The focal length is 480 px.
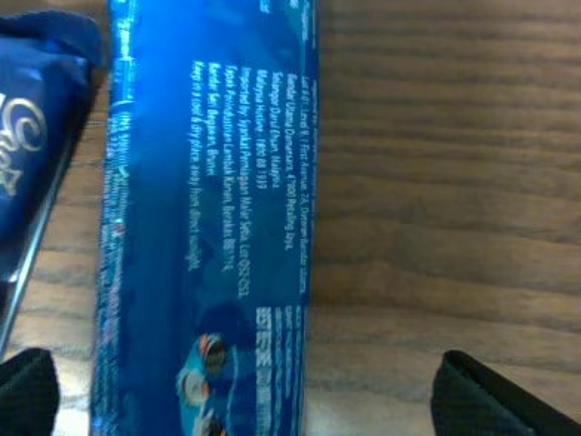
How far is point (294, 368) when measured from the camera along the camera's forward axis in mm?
94

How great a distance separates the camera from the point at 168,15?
0.289 feet

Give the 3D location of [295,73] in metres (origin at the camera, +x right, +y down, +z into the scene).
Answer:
(0.001, -0.029, 0.095)

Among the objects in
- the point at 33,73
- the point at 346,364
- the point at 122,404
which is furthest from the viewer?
the point at 346,364

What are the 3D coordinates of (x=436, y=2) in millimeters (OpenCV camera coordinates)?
(37, -56, 127)

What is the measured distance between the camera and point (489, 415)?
7.9cm

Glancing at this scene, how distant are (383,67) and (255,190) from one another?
0.058 m

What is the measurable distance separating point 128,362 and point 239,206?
0.034 metres

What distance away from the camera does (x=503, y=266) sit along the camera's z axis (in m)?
0.128

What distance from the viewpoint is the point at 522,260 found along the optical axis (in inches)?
5.04

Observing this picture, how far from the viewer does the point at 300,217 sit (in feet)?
0.311

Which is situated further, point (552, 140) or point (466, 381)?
point (552, 140)

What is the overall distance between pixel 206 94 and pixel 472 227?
0.077 metres

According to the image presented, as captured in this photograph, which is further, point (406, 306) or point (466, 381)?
point (406, 306)

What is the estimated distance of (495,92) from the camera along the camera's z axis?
0.128 meters

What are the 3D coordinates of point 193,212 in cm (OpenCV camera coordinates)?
(-1.8, -0.1, 8.5)

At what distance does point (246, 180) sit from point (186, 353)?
0.033 metres

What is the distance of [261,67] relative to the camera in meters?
0.091

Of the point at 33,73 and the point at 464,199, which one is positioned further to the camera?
the point at 464,199

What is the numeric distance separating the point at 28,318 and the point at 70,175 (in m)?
0.039

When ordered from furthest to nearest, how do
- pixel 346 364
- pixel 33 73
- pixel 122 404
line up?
1. pixel 346 364
2. pixel 33 73
3. pixel 122 404

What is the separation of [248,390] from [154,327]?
21 millimetres

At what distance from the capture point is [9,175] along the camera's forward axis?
104mm
